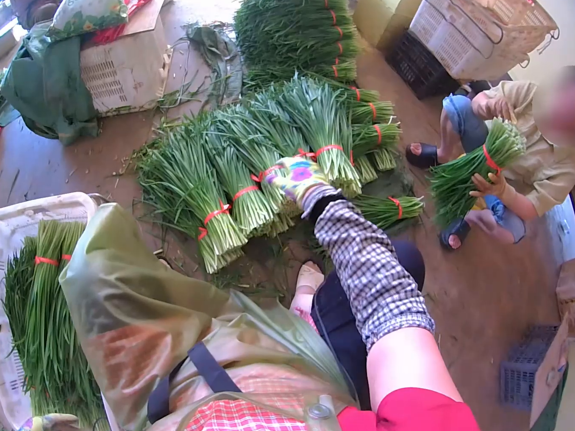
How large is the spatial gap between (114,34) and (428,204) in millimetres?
1431

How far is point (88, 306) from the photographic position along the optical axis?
0.284 metres

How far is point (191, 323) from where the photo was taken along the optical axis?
0.425m

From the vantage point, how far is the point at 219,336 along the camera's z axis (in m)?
0.360

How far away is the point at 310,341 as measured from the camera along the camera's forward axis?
16.65 inches

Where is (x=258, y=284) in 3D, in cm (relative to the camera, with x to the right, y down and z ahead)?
(-9.4, 22.5, 82.6)

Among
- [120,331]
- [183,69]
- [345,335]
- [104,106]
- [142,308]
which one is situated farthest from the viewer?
[183,69]

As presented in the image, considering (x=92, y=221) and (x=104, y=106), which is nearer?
(x=92, y=221)

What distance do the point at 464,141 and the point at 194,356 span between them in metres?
1.136

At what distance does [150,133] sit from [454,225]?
4.498 feet

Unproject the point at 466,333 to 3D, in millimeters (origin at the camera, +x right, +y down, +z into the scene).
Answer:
(911, 563, 974)

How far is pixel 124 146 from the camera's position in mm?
872

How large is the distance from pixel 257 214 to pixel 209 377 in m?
0.502

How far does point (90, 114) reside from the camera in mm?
766

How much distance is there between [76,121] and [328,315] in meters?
1.144

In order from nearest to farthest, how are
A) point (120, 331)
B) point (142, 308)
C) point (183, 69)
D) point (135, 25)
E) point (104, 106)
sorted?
point (120, 331) → point (142, 308) → point (135, 25) → point (104, 106) → point (183, 69)

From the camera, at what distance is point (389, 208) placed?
0.949 metres

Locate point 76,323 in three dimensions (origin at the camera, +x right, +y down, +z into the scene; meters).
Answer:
(-0.330, 0.167, 0.281)

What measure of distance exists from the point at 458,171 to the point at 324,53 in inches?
32.44

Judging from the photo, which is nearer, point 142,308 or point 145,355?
point 145,355

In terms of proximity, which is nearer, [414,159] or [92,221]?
[92,221]

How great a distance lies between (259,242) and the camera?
3.186 ft

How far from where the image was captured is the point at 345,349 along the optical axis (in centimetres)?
41.1
